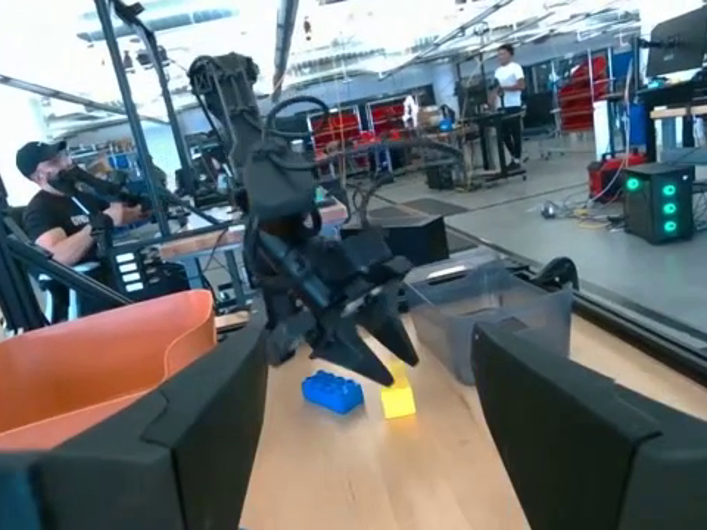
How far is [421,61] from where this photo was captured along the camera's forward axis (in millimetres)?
5148

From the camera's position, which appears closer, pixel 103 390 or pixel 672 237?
pixel 103 390

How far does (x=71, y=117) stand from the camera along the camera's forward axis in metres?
4.31

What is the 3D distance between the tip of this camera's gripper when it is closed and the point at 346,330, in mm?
331

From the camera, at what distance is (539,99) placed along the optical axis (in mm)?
5356

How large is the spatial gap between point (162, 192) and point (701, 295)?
2584mm

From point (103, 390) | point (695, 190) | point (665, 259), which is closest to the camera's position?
point (103, 390)

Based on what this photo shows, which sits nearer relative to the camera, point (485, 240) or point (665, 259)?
point (665, 259)

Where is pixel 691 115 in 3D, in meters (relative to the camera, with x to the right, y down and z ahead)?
(2.269, -1.005, 3.268)

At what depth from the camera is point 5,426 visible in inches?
20.02

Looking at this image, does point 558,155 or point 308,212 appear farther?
point 558,155

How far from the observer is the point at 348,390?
491 millimetres

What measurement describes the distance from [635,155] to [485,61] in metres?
2.10

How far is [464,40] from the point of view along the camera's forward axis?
5.16 metres

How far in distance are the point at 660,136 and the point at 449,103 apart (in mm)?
2219

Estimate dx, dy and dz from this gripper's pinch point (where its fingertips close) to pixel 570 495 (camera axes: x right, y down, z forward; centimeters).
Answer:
(2.7, 1.6, -3.8)

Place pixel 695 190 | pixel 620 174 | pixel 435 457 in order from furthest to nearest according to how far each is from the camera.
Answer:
pixel 620 174 → pixel 695 190 → pixel 435 457

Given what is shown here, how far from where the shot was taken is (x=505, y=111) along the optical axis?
207.27 inches

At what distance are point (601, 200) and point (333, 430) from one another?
426.4cm

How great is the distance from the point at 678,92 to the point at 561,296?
3.85 m

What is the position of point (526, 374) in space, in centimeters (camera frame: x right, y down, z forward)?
(2.9, 1.9, 8.2)

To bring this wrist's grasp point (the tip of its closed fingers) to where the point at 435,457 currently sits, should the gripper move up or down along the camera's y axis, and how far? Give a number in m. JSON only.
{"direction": "down", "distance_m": 0.142}

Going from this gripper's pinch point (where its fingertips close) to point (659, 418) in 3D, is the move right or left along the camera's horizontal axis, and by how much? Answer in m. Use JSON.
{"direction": "right", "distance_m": 0.035}

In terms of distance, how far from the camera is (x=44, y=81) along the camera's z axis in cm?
411.6

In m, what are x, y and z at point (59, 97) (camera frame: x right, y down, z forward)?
(-2.662, -1.514, 4.149)

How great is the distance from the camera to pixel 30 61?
4017 mm

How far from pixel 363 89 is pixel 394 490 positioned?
5.17 metres
